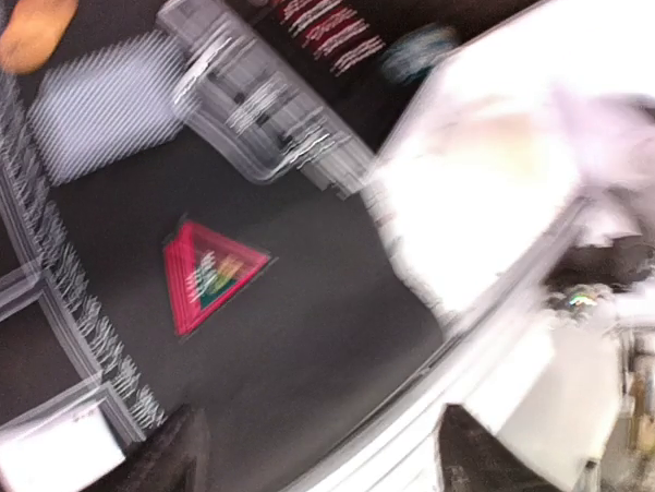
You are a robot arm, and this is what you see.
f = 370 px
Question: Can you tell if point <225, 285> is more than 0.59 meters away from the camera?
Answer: nope

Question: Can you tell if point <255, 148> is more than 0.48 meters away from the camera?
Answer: nope

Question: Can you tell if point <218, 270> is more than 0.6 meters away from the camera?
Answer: nope

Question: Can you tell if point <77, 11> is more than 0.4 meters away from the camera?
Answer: nope

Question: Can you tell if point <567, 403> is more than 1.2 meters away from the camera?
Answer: nope

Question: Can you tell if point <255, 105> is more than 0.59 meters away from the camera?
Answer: nope

